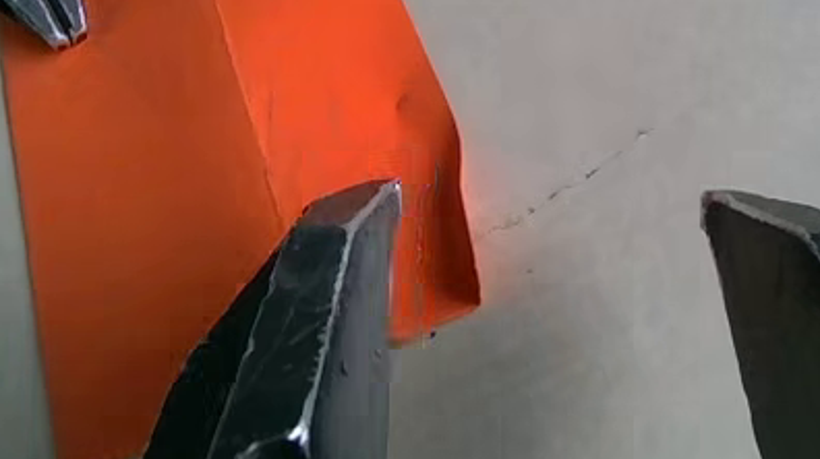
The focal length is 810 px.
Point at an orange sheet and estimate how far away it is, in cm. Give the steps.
Location: (249, 77)
Endpoints: (19, 177), (452, 118)
Span in the image = √((452 − 19)² + (177 − 118)²) = 437 px
Actual span ≈ 7.1 cm
Depth = focal length × actual span / span in the image = 810 × 7.1 / 437 = 13.2 cm
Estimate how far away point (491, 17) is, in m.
0.157
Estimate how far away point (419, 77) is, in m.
0.145
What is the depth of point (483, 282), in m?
0.126
